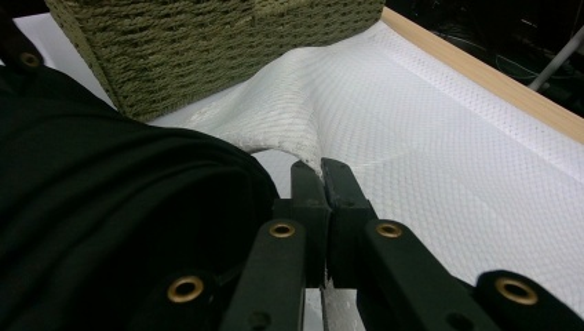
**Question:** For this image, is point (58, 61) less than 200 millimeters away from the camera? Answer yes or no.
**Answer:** No

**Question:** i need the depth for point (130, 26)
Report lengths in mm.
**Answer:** 232 millimeters from the camera.

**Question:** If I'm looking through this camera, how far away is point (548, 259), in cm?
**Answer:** 23.7 centimeters or so.

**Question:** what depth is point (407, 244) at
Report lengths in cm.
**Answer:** Roughly 6.7 centimeters from the viewpoint.

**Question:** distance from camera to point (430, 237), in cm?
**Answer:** About 24.2 centimeters from the camera.

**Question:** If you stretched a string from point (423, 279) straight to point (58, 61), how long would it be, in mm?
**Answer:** They're about 432 millimeters apart.

